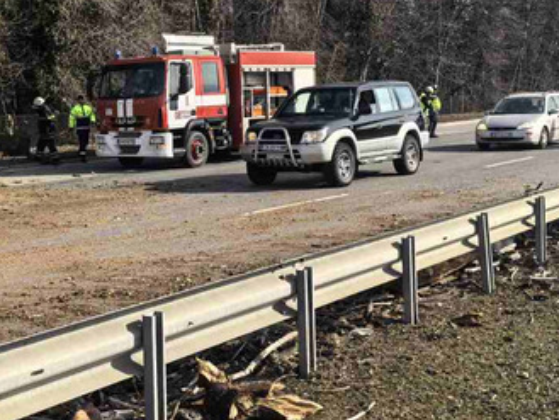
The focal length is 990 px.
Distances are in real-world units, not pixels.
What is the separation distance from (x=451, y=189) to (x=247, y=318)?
12411mm

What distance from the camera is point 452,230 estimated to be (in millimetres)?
8815

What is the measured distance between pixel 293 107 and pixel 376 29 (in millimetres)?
28953

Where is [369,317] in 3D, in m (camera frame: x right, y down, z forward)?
(0.71, 0.85, 8.18)

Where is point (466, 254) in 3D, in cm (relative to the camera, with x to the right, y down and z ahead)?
(172, 40, 949)

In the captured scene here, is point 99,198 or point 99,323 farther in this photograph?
point 99,198

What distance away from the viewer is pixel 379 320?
319 inches

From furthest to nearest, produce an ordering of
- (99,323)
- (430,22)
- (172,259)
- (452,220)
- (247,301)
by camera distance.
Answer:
(430,22) → (172,259) → (452,220) → (247,301) → (99,323)

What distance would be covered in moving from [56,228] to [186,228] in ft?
6.24

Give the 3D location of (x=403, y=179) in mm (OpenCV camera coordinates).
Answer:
(2461, -631, 20259)

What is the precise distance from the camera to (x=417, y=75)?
50.4 m

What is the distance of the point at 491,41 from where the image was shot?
55.3 meters

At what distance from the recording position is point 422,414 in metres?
5.92

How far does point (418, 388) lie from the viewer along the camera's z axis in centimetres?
637

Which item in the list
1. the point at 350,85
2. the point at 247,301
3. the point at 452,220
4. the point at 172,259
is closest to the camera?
the point at 247,301

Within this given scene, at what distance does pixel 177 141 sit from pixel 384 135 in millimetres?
5103

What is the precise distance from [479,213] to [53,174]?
1505 centimetres

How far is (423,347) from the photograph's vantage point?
24.0ft

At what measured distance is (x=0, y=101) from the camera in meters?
28.8

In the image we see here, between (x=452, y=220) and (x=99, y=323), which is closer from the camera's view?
(x=99, y=323)

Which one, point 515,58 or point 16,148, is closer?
point 16,148

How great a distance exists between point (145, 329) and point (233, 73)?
19.2 metres

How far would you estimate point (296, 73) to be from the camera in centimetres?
2607
